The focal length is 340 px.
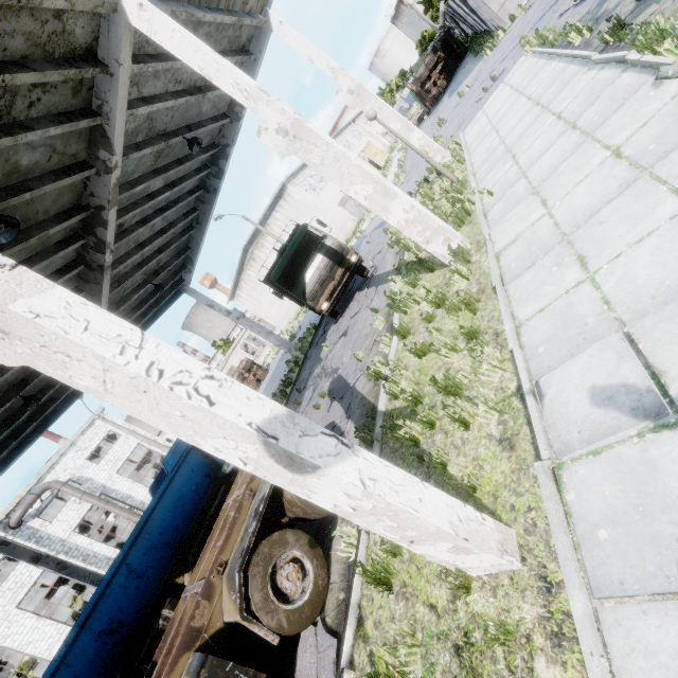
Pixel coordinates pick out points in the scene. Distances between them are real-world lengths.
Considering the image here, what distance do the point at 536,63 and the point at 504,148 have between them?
415 cm

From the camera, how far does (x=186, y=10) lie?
744cm

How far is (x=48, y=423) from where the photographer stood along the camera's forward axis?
12875 mm

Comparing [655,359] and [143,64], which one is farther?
[143,64]

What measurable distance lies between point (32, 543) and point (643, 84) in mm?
35833

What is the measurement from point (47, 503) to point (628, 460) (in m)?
34.0

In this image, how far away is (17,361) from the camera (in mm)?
2383

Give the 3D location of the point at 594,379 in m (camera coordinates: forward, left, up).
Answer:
(3.09, -2.33, -0.37)

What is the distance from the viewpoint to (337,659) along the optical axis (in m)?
4.14

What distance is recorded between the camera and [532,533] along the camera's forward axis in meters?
2.89

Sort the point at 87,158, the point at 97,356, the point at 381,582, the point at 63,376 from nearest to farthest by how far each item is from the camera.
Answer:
the point at 97,356, the point at 63,376, the point at 381,582, the point at 87,158

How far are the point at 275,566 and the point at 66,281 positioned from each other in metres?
10.2

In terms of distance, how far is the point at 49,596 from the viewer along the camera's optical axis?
1321 inches

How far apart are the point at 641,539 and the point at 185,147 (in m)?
14.6

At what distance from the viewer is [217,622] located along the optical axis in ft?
15.5

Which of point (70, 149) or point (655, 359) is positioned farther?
point (70, 149)

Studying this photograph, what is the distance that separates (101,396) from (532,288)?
16.4ft

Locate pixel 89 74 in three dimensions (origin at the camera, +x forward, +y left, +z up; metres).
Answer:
(6.18, 4.55, 4.82)

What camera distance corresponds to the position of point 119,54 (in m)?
6.31

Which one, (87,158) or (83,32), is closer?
(83,32)

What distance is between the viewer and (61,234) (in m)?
8.79

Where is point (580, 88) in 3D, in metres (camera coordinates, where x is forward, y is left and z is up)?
(6.65, -4.73, 4.92)

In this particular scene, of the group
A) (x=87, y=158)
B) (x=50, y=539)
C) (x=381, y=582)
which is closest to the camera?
(x=381, y=582)
